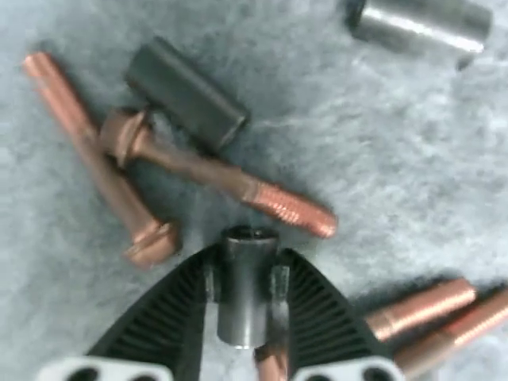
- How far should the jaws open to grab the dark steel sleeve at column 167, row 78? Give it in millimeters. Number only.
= 16
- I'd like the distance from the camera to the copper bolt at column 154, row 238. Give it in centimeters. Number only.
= 11
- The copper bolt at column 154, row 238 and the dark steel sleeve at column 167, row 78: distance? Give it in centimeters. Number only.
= 5
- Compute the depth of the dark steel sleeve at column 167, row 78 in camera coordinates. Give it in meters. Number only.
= 0.11
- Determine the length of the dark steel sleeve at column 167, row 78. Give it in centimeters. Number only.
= 4
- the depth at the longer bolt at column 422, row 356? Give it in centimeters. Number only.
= 12
